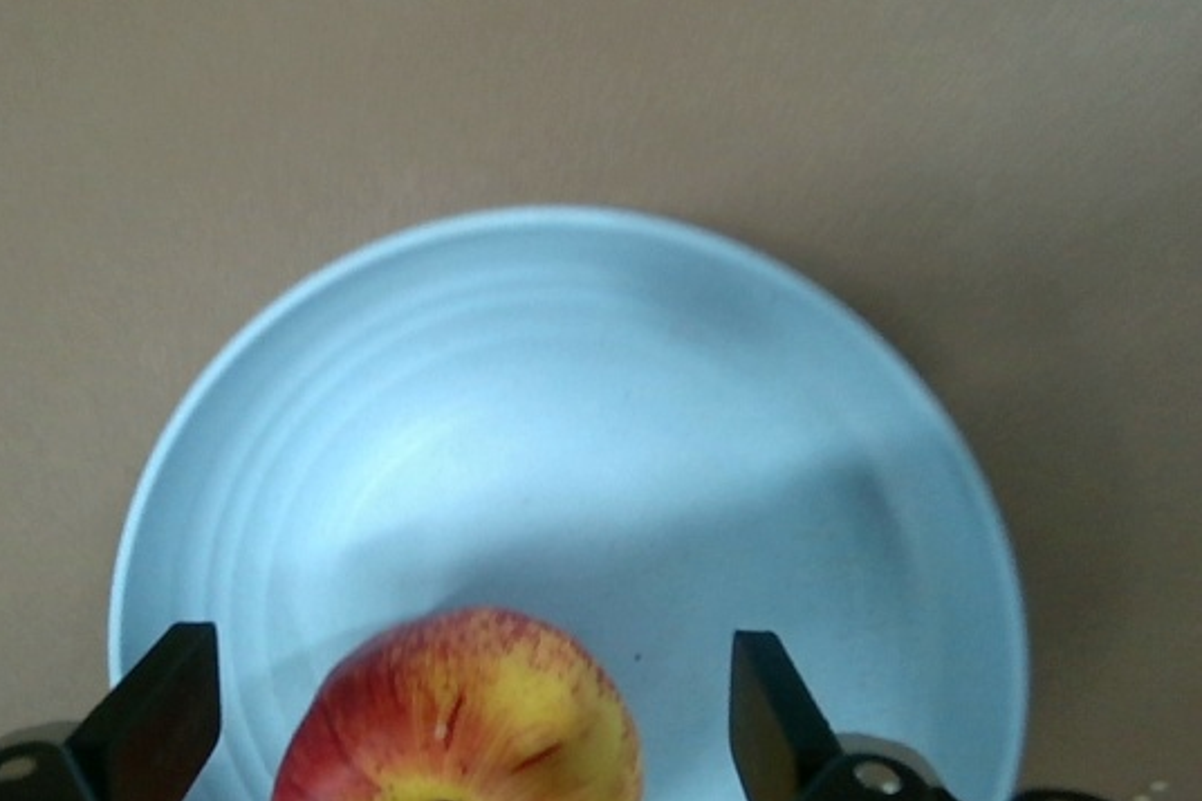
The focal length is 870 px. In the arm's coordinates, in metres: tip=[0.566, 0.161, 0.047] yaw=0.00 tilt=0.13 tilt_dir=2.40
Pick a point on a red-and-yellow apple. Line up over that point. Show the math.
Red-and-yellow apple: pixel (467, 748)
Where the gripper would land: (477, 681)
Offset right in the image: about 0.000 m
Offset up in the image: about -0.009 m
Image right, in the arm's axes = (cos(yaw), sin(yaw)) = (cos(0.00), sin(0.00)) = (1.000, 0.000)
Image up, in the arm's axes = (-sin(yaw), cos(yaw)) = (0.000, 1.000)
Move = offset right * image right + offset up * image up = 0.000 * (1.000, 0.000) + (-0.009) * (0.000, 1.000) = (0.000, -0.009) m
Goal = tip + move = (0.566, 0.161) + (0.000, -0.009) = (0.566, 0.152) m
Distance to move = sqrt(0.000^2 + (-0.009)^2) = 0.009 m
Already lined up (within 0.02 m)? 0.009 < 0.02, so yes
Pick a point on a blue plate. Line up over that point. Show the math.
Blue plate: pixel (593, 420)
Where the gripper would land: (477, 681)
Offset right in the image: about 0.022 m
Offset up in the image: about 0.045 m
Image right, in the arm's axes = (cos(yaw), sin(yaw)) = (cos(0.00), sin(0.00)) = (1.000, 0.000)
Image up, in the arm's axes = (-sin(yaw), cos(yaw)) = (0.000, 1.000)
Move = offset right * image right + offset up * image up = 0.022 * (1.000, 0.000) + 0.045 * (0.000, 1.000) = (0.022, 0.045) m
Goal = tip + move = (0.566, 0.161) + (0.022, 0.045) = (0.588, 0.206) m
Distance to move = sqrt(0.022^2 + 0.045^2) = 0.050 m
Already lined up (within 0.02 m)? 0.050 >= 0.02, so no
